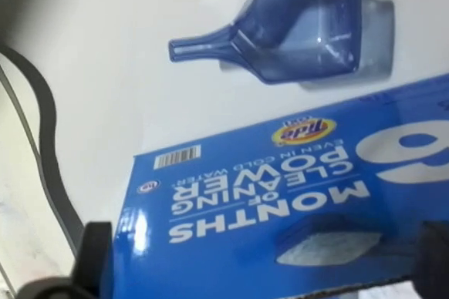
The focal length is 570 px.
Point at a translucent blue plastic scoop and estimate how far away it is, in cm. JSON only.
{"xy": [289, 38], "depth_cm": 45.0}
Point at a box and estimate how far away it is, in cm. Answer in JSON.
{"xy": [278, 208], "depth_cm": 33.7}
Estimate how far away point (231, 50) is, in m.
0.39
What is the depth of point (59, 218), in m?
0.51
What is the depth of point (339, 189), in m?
0.34
